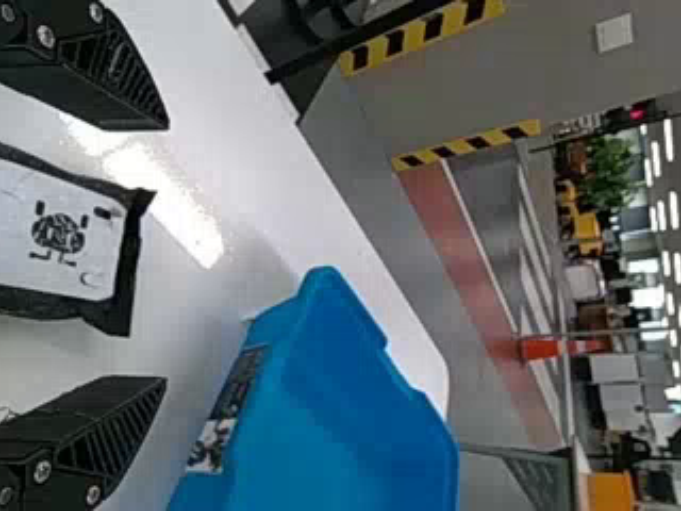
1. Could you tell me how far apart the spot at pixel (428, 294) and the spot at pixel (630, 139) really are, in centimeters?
About 780 cm apart.
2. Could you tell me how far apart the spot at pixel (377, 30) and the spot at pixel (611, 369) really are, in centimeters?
About 806 cm apart.
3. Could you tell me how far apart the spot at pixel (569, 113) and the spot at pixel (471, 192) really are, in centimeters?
About 203 cm apart.
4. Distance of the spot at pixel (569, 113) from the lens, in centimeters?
About 220 cm.
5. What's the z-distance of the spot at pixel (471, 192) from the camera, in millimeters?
Looks like 4228 mm.
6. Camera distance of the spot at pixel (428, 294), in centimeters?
I'd say 295 cm.
